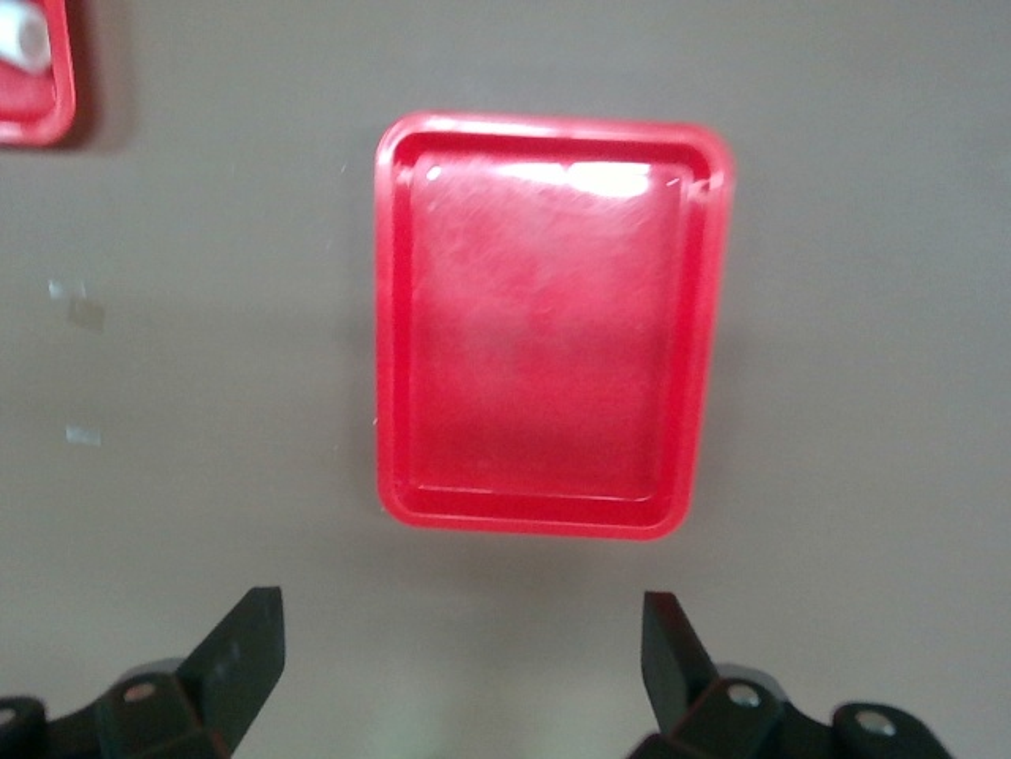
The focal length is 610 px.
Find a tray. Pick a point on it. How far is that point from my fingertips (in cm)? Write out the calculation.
Where the fingertips would meet: at (469, 604), depth ~ 16.4 cm
Tray: at (545, 332), depth ~ 51.0 cm
Forward = object depth - fingertip depth = 51.0 - 16.4 = 34.6 cm
Right of the fingertips ~ 4.1 cm
Down from the fingertips ~ -10.1 cm
Total distance = sqrt(forward**2 + right**2 + down**2) = sqrt(34.6**2 + 4.1**2 + (-10.1)**2) = 36.3 cm
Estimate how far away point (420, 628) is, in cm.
58.7
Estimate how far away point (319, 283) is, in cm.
50.9
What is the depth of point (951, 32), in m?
0.45
